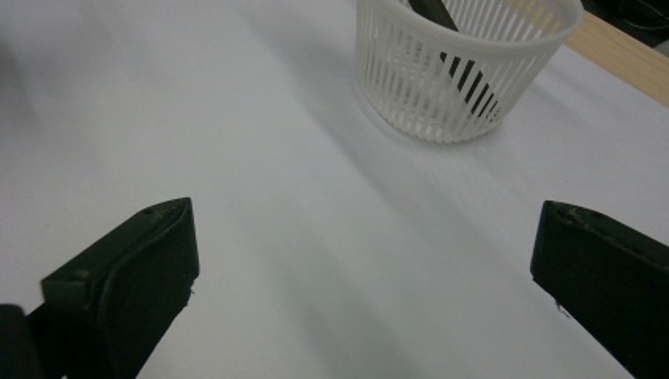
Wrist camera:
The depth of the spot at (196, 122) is 26.8 centimeters.
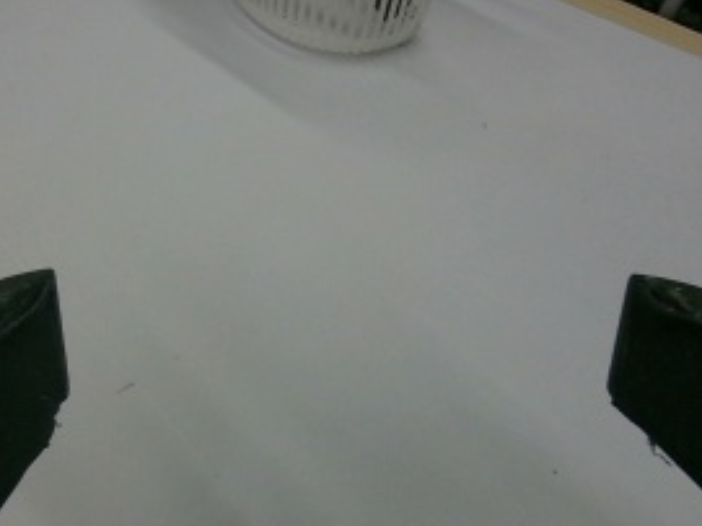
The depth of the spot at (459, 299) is 22.7 centimeters.
